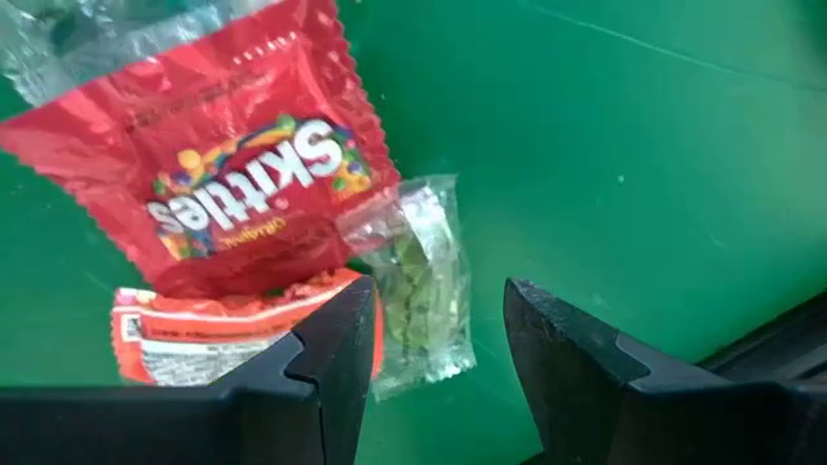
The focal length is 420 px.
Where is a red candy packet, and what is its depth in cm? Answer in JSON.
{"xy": [213, 149], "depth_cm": 10.5}
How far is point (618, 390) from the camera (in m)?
0.059
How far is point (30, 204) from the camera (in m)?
0.119
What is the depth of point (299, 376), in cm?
6.0
